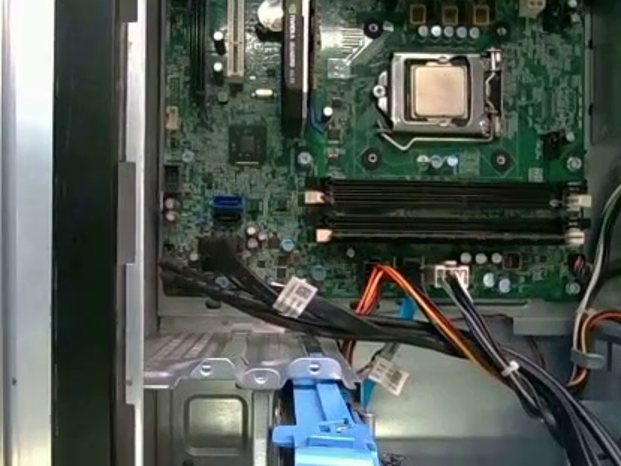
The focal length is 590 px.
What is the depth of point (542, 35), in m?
0.34
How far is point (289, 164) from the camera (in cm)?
33.8
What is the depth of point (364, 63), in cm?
34.0
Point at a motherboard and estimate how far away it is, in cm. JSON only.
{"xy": [373, 65], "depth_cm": 34.0}
